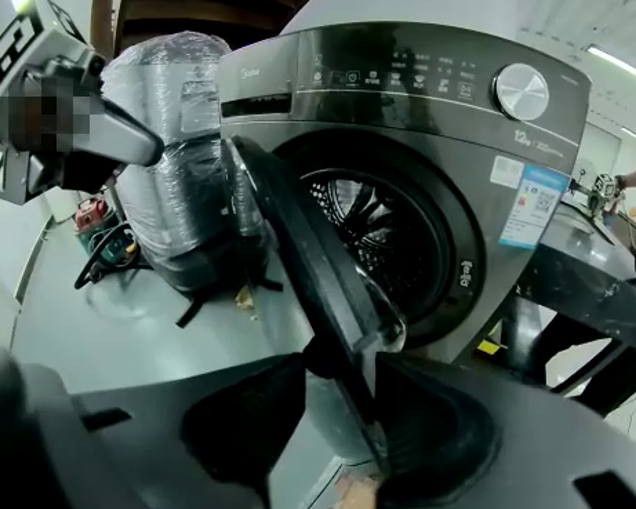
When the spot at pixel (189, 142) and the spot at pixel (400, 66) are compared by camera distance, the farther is the spot at pixel (189, 142).
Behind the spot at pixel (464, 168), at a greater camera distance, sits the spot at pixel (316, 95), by 4.0 cm.
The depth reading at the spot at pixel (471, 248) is 25.3 cm.
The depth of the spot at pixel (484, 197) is 20.4 cm.
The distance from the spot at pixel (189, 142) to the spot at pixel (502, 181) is 91.6 cm.
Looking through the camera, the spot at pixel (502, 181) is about 18.3 cm away.
